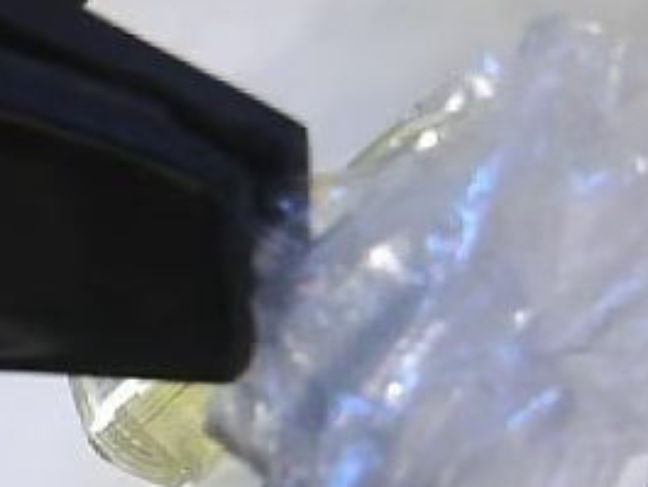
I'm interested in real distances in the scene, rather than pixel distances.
Going straight from point (x=504, y=50) to point (x=121, y=449) covers 9.3 in.
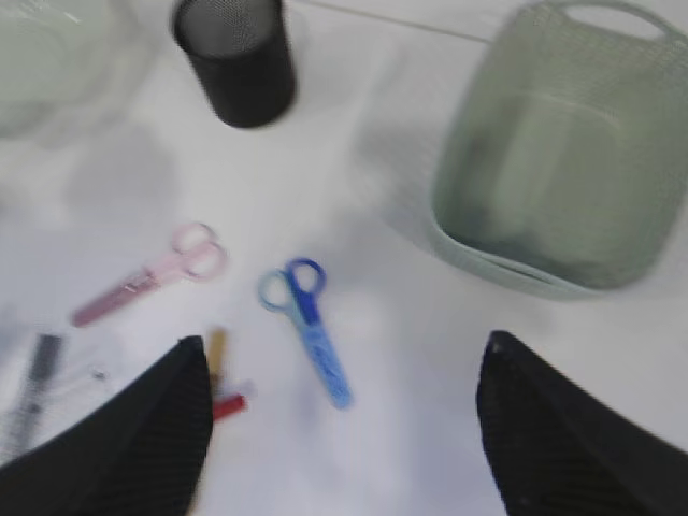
Going straight from point (x=367, y=277) to point (x=510, y=187) covers 5.5 in.
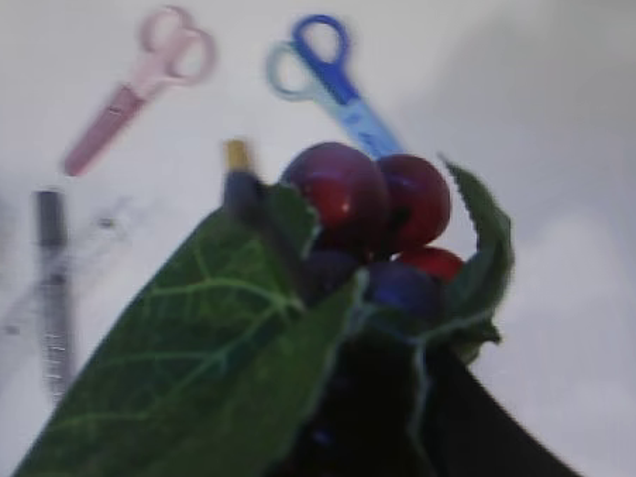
Going straight from the green leaf at (x=208, y=373) to point (x=566, y=428) covers 11.3 in.
